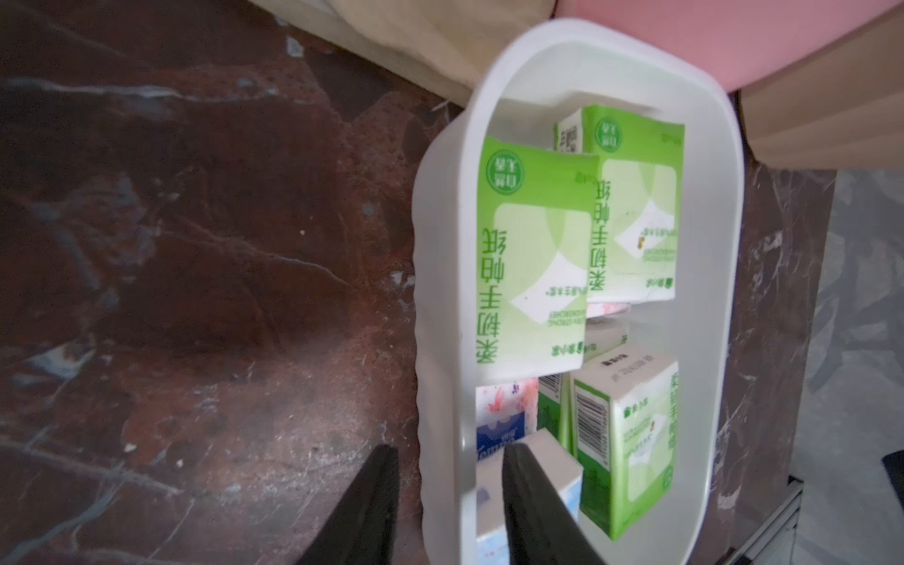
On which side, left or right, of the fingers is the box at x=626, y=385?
right

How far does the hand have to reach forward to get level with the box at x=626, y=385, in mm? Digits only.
44

